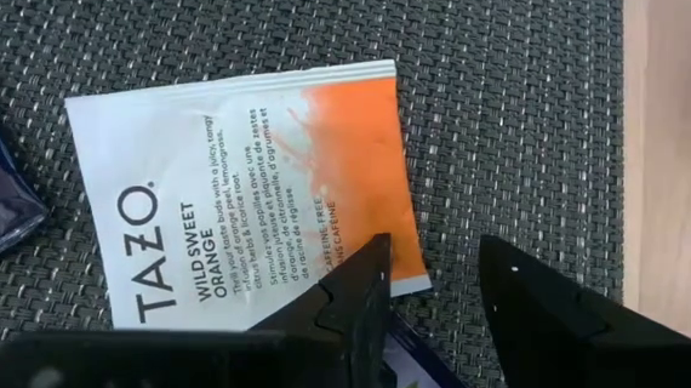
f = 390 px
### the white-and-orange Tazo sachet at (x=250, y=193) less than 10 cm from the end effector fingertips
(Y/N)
Y

